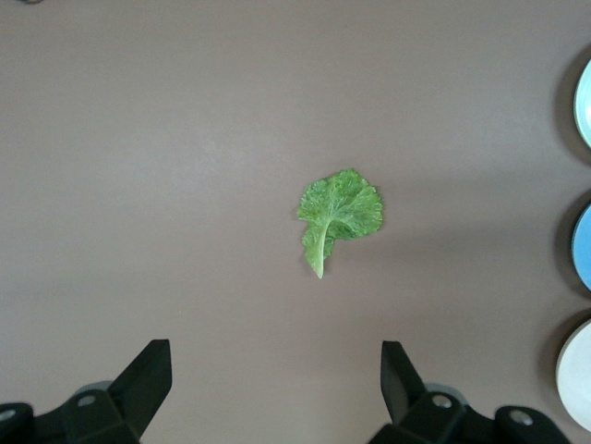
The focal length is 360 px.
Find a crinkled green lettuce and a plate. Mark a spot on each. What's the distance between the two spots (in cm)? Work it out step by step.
Crinkled green lettuce: at (342, 207), depth: about 56.2 cm
Plate: at (573, 367), depth: about 57.8 cm
Offset in the image plane: about 45.9 cm
Depth offset = 57.8 - 56.2 = 1.6 cm
Straight-line distance = sqrt(offset in the image plane^2 + depth offset^2) = sqrt(45.9^2 + 1.6^2) = 45.9 cm
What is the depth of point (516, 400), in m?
0.606
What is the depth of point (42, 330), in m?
0.639
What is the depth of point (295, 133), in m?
0.564
